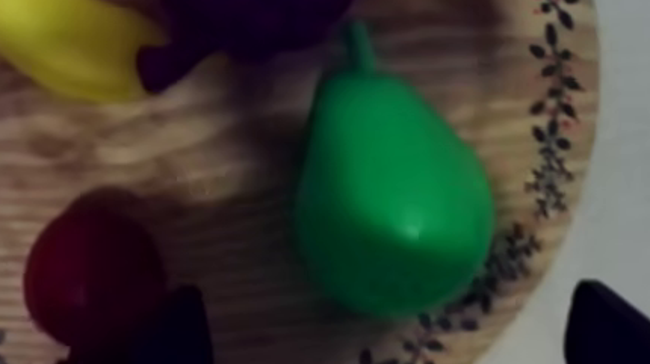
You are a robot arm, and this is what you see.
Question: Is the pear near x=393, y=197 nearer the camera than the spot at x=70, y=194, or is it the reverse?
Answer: the pear near x=393, y=197

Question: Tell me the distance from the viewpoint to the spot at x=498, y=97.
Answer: about 21.3 cm

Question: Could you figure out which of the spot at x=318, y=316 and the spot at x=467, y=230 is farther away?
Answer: the spot at x=318, y=316

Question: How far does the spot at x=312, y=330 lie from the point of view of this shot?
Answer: about 20.7 cm

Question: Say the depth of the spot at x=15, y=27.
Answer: about 15.6 cm

